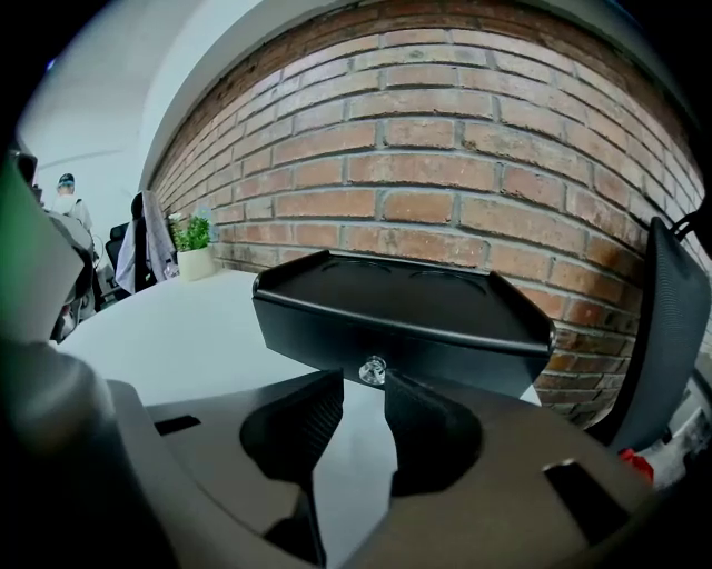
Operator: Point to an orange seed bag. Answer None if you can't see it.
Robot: None
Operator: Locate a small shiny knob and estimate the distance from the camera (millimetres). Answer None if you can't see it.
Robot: [374, 369], 109 millimetres
